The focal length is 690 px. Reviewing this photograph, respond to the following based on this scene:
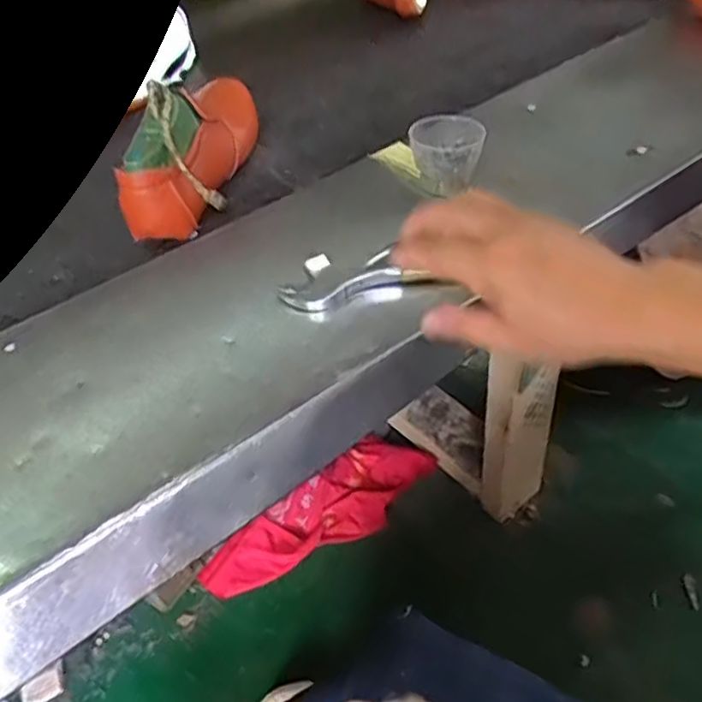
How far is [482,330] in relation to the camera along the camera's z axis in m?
0.399

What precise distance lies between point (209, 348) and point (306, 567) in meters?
0.716

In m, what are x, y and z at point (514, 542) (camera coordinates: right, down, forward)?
(0.265, 0.311, 1.114)

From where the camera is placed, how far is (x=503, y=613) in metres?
1.050

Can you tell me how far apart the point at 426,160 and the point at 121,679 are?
34.62 inches

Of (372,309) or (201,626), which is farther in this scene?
(201,626)

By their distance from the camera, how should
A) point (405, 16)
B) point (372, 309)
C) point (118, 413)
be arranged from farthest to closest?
point (405, 16) → point (372, 309) → point (118, 413)

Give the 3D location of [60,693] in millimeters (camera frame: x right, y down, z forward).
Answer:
(-429, 506, 1012)

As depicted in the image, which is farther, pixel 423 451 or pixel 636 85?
pixel 423 451

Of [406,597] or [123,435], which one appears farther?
[406,597]

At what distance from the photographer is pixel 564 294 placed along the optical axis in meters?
0.364

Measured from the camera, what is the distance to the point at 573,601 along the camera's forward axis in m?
1.048

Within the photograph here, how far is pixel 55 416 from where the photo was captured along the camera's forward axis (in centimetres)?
46.0

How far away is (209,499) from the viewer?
41.2 cm

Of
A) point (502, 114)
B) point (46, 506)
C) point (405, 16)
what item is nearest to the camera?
point (46, 506)

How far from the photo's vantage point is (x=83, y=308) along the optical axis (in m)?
0.542

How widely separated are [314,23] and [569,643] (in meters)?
0.979

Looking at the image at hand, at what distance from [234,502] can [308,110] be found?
1.824 feet

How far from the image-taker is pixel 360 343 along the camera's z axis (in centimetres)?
48.2

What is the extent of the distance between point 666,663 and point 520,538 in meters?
0.264

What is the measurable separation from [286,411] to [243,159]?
15.44 inches

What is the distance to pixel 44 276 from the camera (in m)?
0.652

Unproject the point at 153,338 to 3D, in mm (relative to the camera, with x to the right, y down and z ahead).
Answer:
(-147, -9, 511)
